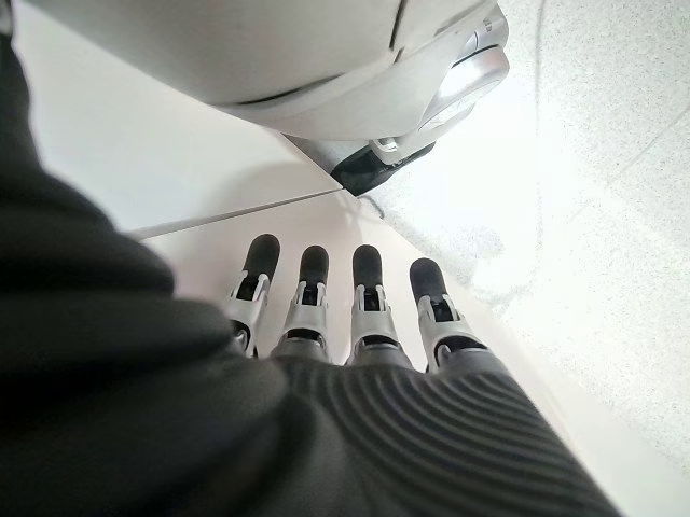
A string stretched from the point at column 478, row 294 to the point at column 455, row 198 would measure 6.4 in.
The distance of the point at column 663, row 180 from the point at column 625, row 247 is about 4.0 in.
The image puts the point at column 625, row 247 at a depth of 18.4 in.
